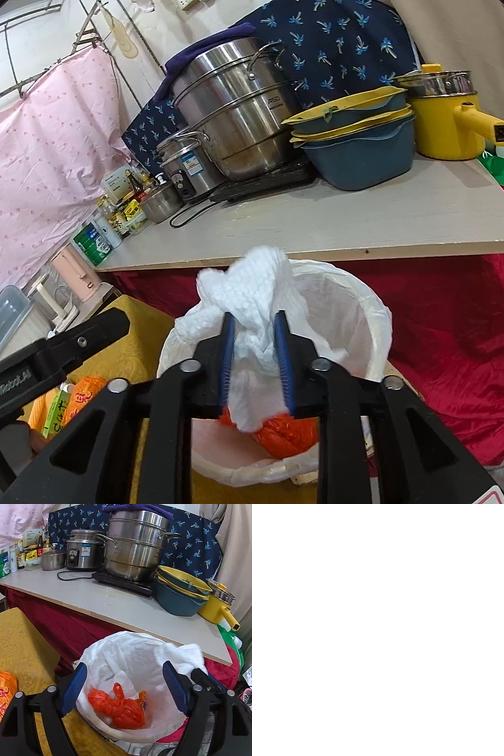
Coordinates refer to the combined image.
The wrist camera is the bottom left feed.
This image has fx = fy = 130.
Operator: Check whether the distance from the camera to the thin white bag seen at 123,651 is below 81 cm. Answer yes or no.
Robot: yes
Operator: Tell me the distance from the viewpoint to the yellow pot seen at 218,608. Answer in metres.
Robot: That's 0.432 m.
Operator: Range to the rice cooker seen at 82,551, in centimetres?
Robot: About 56.0 cm from the camera.
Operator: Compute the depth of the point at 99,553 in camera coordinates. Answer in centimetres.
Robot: It's 63.2 cm away.
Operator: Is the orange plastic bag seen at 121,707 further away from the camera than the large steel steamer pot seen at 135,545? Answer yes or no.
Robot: no
